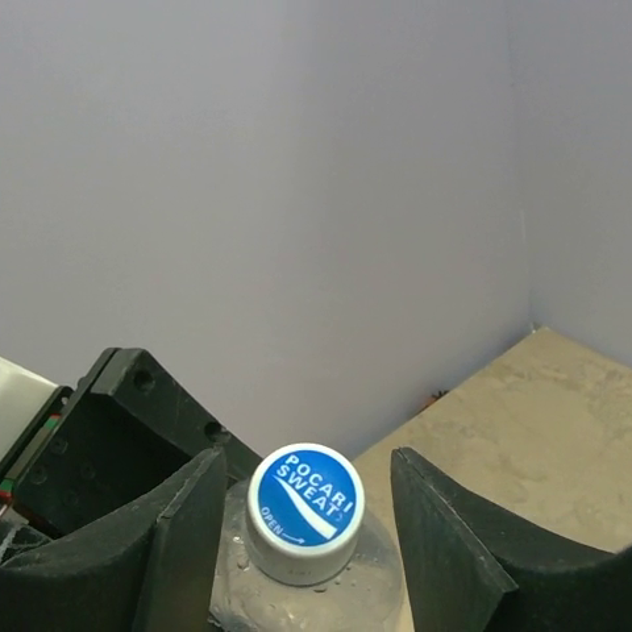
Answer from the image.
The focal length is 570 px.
(1) Quick check: the white cap wider than 0.5 inches? Reply YES or NO.
Solution: YES.
(2) What's the depth of the white cap in this frame, in inches? No need to be exact.
Solution: 5
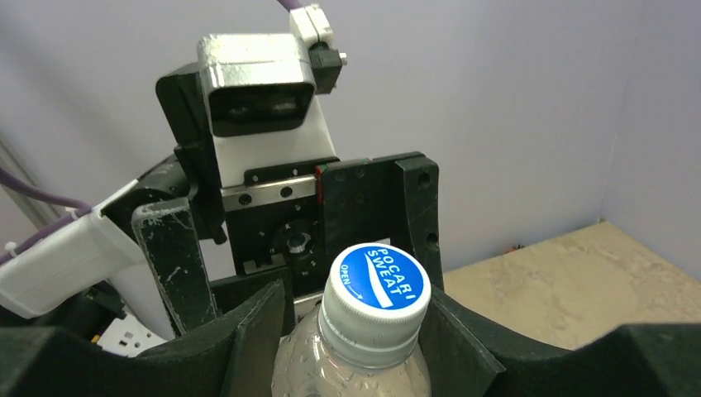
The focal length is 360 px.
(3) What's the depth of the white cap in this frame, in inches? No need to be exact.
Solution: 4
